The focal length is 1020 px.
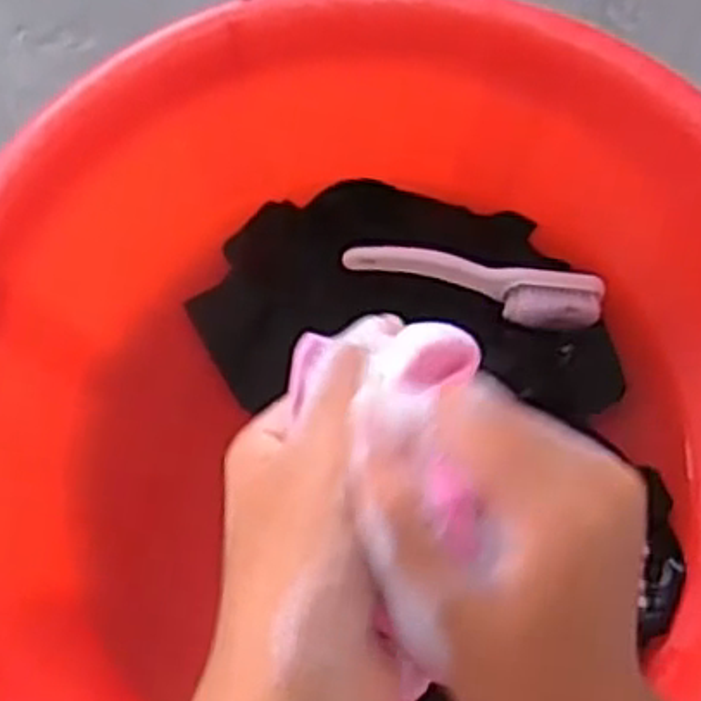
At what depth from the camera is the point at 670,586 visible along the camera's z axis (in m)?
0.716

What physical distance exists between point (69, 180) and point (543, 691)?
1.627 feet

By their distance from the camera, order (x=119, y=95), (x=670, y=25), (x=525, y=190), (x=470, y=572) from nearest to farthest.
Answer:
1. (x=470, y=572)
2. (x=119, y=95)
3. (x=525, y=190)
4. (x=670, y=25)

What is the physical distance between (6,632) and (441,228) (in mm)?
430

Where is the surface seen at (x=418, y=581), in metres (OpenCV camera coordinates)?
(0.016, 0.055, 0.236)

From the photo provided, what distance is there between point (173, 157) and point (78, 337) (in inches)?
5.36

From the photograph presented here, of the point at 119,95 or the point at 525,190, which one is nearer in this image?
the point at 119,95

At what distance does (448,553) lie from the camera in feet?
0.766

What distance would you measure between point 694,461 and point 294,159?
36.1cm

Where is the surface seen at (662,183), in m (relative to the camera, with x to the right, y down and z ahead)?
(0.202, -0.105, 0.679)

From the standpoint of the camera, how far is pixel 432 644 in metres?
0.241

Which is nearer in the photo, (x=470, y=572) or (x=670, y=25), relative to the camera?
(x=470, y=572)

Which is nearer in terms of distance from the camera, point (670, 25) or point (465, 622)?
point (465, 622)

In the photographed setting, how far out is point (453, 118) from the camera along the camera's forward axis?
0.724 m

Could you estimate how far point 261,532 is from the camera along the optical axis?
0.249m

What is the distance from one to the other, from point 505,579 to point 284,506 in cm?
5.7

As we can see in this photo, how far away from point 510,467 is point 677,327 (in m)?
0.530

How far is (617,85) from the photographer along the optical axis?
0.643 metres

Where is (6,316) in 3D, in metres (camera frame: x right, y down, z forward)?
(-0.214, -0.019, 0.640)

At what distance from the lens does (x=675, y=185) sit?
67.2 centimetres

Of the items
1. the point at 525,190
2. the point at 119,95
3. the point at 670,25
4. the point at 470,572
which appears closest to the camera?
the point at 470,572

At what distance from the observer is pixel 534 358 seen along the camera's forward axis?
766 mm

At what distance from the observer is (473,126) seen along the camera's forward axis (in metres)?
0.725
